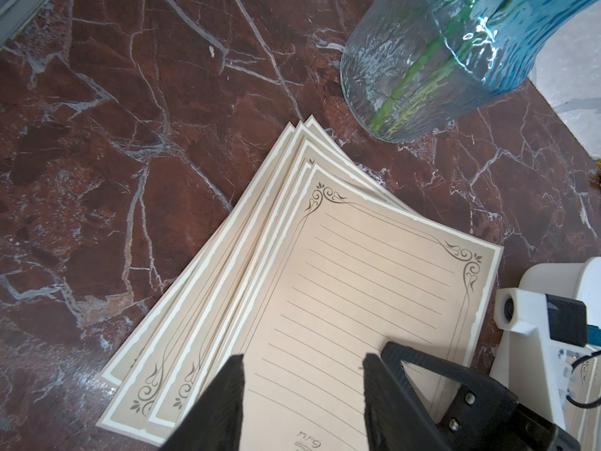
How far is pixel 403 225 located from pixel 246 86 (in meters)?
0.203

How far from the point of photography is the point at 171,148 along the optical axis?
0.199 m

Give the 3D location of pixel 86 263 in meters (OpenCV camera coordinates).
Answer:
(-0.148, 0.024, 0.177)

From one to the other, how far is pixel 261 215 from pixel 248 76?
0.116 metres

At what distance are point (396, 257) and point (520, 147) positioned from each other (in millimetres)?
276

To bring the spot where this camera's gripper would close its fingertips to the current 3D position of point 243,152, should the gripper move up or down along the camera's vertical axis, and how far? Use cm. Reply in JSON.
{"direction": "up", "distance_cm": 10.9}

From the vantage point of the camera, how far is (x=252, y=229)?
216 millimetres

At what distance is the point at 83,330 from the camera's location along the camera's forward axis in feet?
0.570

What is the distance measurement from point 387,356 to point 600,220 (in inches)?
20.52

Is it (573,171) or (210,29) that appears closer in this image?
(210,29)

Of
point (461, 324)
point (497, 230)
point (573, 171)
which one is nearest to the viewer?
point (461, 324)

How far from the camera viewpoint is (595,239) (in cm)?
42.6

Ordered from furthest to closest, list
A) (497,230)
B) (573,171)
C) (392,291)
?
(573,171), (497,230), (392,291)

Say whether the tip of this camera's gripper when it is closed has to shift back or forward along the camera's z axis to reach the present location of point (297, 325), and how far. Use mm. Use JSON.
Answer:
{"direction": "forward", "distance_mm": 130}

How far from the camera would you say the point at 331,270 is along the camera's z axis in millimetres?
240

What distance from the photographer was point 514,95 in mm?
364

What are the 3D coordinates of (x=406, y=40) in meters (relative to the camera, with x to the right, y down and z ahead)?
(0.075, -0.123, 0.177)

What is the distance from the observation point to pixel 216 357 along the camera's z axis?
0.199 metres

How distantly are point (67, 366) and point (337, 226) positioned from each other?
0.222 metres

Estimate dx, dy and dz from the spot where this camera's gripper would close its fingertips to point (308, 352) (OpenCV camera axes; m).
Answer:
(0.006, 0.057, 0.132)

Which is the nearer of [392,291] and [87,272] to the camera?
[87,272]

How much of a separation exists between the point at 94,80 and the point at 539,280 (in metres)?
0.499

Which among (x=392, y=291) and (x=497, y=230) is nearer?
(x=392, y=291)

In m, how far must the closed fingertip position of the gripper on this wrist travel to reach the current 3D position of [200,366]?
0.138

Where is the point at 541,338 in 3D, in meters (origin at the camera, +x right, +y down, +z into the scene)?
(0.173, 0.076, 0.179)

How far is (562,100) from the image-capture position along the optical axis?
41.8cm

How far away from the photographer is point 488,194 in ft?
1.088
